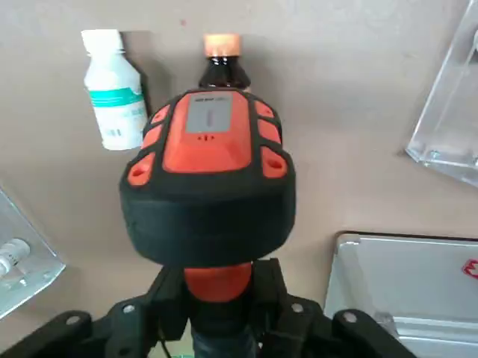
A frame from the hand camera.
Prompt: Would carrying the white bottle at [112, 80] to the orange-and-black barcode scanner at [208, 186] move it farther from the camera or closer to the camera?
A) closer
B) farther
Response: A) closer

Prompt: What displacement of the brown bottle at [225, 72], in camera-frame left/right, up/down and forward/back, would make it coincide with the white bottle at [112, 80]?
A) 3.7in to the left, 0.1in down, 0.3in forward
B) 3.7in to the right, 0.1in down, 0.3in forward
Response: A) 3.7in to the left, 0.1in down, 0.3in forward

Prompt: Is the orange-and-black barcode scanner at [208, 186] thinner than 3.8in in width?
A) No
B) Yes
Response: B) Yes

